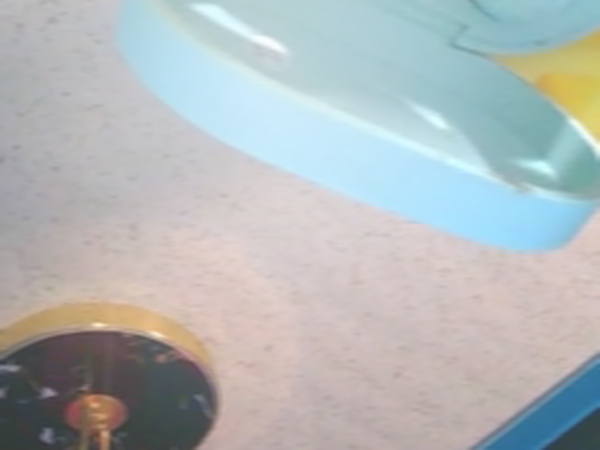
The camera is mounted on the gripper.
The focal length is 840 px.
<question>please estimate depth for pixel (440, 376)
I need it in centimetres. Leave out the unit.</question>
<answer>62.0</answer>
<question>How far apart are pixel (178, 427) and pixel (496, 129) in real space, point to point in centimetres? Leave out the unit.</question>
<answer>50.2</answer>
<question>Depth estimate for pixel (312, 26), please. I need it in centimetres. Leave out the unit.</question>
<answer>10.6</answer>
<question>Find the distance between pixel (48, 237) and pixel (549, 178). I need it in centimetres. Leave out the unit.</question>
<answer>43.0</answer>
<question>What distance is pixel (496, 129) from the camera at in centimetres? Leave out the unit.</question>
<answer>10.5</answer>
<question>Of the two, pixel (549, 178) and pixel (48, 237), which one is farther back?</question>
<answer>pixel (48, 237)</answer>
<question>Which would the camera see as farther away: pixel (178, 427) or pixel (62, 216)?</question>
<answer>pixel (178, 427)</answer>
